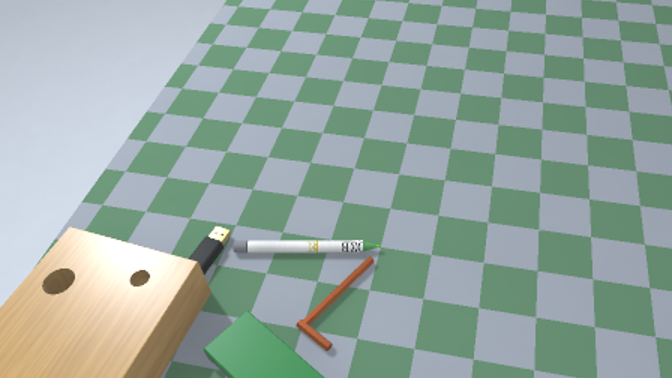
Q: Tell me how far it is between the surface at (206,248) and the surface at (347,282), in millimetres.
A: 105
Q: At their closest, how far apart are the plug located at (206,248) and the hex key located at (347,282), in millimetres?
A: 80
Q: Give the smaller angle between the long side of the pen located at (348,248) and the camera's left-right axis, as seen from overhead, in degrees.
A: 4
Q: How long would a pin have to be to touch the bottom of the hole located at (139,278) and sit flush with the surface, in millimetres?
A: 9
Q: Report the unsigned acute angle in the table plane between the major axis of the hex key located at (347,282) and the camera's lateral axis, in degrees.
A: 47
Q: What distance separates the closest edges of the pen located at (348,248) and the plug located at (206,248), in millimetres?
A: 7
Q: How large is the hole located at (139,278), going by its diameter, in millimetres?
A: 12
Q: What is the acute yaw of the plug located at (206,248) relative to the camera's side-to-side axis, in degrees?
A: 65
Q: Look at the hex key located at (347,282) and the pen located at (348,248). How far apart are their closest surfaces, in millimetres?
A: 5
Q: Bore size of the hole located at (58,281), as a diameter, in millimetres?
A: 20
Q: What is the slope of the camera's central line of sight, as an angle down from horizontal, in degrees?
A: 47
